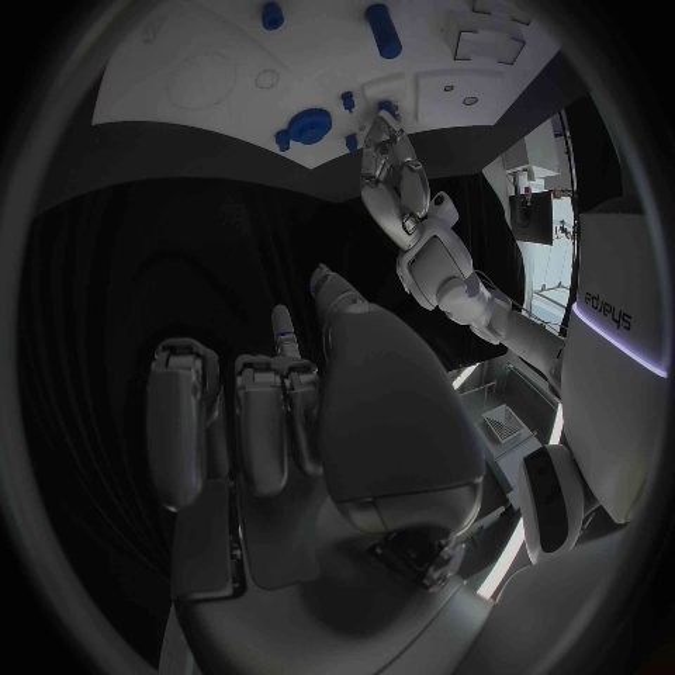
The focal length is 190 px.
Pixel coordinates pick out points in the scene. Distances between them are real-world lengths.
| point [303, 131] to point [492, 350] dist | 1828 mm. |
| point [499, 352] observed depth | 1311 mm. |
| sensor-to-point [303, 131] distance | 194 mm. |
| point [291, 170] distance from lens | 348 mm. |
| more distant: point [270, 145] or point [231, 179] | Point [231, 179]. |
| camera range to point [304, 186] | 479 mm. |
